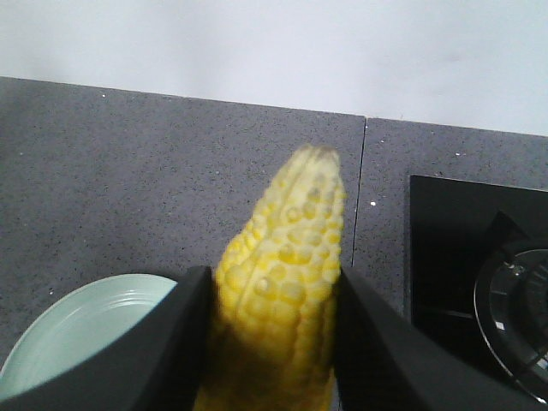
- depth of the surface at (372, 256)
(in inches) A rough figure will do.
- The surface at (372, 256) sits about 19 inches away.
- I want the depth gap: how far behind the surface at (375, 348) is the surface at (227, 154)? (in inches) A rough figure will do.
- It's 20 inches farther away.
- How far does the camera sit from the surface at (208, 91)? (in inches) A rough figure will do.
- Looks like 25 inches.
- what is distance of the surface at (333, 80) to the camera
(in inches) A rough figure will do.
- Approximately 23 inches.
- Do you think the surface at (398, 118) or the surface at (62, 386) is closer to the camera?
- Closer: the surface at (62, 386)
- Calculate the distance from the surface at (62, 386) to the surface at (227, 154). (in inches) A rough figure will do.
- It's about 21 inches.
